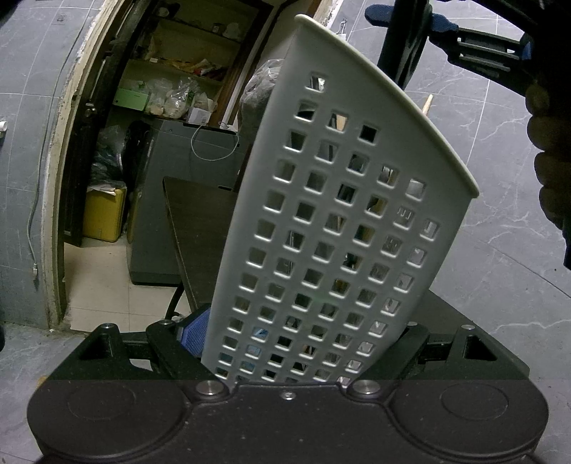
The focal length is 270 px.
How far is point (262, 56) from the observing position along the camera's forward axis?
165.9 centimetres

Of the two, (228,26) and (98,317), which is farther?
(228,26)

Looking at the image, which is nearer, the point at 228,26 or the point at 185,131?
the point at 185,131

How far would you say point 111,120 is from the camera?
59.10 inches

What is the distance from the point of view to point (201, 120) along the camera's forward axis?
1.847 metres

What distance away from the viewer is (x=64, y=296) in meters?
0.920

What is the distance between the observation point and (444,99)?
0.519m

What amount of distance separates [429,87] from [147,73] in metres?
1.925

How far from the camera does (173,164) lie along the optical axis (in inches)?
44.93

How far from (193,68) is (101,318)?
1.824 meters

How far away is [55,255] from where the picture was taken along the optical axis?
0.739 metres

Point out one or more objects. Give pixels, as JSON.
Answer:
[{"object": "caddy", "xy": [339, 221]}, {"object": "wooden stick", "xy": [427, 104]}, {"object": "dark table", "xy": [199, 228]}]

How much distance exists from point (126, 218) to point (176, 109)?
919 millimetres

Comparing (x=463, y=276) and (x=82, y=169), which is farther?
(x=82, y=169)

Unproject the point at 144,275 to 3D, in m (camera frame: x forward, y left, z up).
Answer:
(1.326, 0.764, -0.137)

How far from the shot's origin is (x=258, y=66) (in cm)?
168.2

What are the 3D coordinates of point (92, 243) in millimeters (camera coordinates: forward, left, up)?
(1475, 1284, 47)

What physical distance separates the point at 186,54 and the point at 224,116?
635mm
